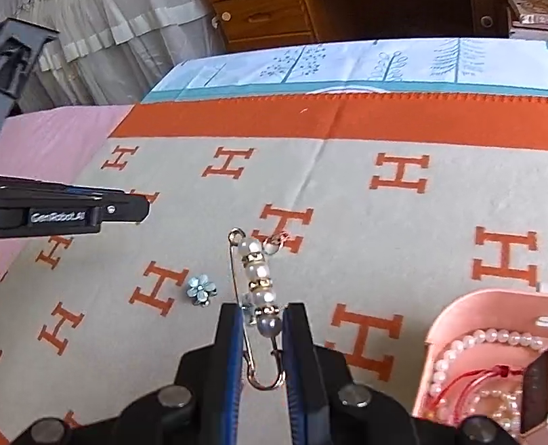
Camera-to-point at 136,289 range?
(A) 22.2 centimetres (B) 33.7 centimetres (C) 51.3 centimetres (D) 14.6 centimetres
(B)

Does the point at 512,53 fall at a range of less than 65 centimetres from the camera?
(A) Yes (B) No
(A)

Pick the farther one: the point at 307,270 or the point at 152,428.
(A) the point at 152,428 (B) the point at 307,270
(B)

